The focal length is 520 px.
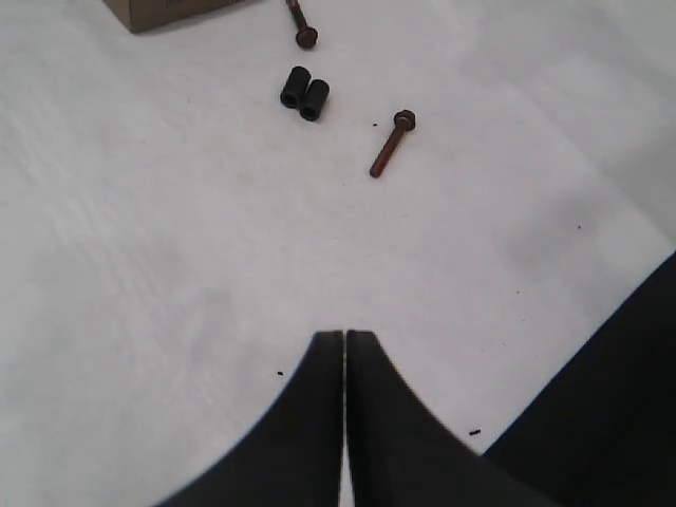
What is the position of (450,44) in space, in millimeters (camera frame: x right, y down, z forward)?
(117, -195, 548)

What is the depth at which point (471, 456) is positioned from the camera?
0.229 ft

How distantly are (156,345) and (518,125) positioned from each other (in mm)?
389

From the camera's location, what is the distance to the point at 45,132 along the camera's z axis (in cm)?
37.6

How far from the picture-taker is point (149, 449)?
0.299 meters

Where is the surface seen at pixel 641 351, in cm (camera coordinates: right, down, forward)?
(24.2, 9.6, 42.1)

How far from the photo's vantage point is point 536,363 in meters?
0.392

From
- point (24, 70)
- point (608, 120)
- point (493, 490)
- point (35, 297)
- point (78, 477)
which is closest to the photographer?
point (493, 490)

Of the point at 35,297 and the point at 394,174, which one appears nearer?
the point at 35,297

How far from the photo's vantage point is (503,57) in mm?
562

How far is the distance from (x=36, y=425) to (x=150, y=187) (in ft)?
0.546

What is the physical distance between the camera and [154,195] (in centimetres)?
37.5

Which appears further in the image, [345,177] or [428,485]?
[345,177]

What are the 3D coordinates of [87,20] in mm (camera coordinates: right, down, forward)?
(-208, -174, 435)

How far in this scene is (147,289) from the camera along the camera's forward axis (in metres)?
0.341

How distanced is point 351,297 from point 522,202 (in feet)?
0.638

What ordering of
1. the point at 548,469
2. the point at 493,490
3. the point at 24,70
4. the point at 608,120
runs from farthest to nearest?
the point at 608,120
the point at 24,70
the point at 548,469
the point at 493,490

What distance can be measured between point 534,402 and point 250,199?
255 millimetres

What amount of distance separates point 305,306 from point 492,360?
14.4cm

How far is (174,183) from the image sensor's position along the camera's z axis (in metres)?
0.384

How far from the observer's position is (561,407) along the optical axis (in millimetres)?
380

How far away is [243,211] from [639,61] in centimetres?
52.5

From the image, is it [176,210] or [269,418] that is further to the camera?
[176,210]
